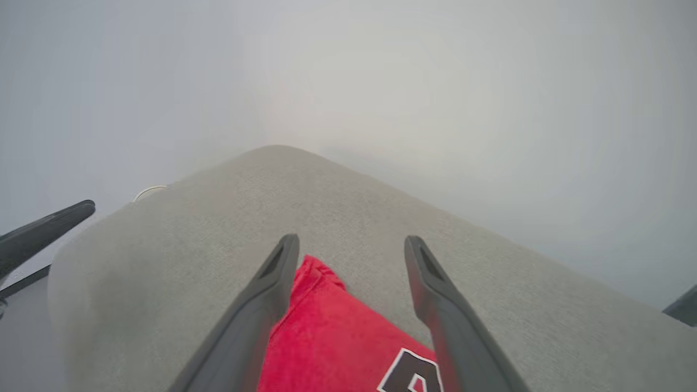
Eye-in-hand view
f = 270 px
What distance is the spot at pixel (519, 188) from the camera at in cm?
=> 50.7
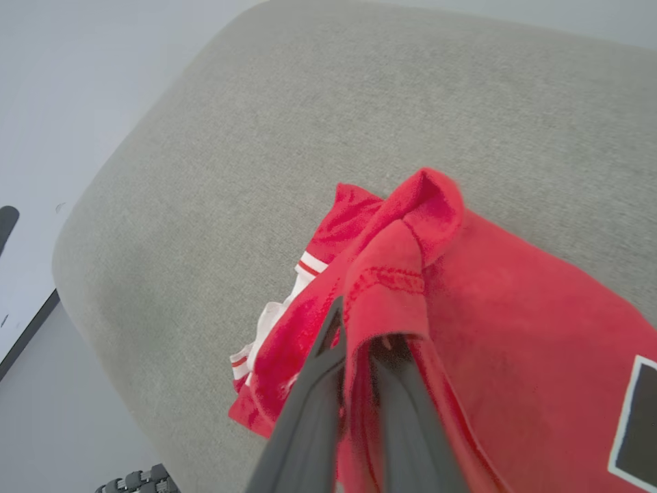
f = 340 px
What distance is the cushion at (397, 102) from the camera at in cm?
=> 29.0
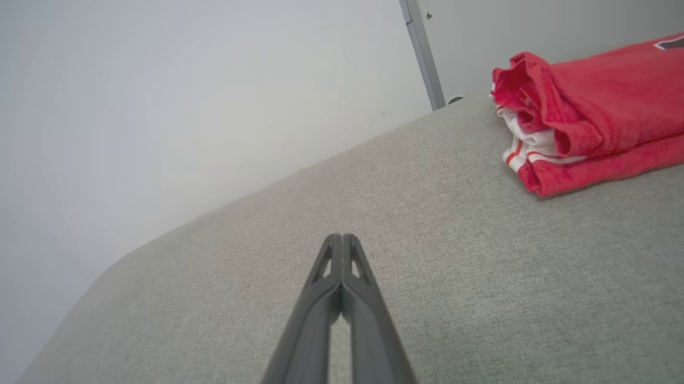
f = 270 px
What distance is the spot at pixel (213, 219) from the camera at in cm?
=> 45.5
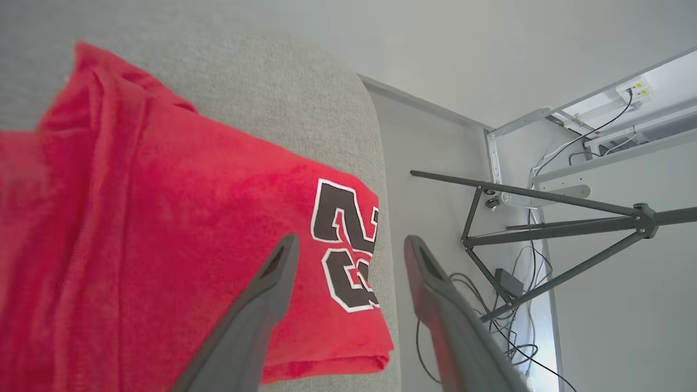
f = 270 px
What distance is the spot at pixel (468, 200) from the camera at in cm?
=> 115.6
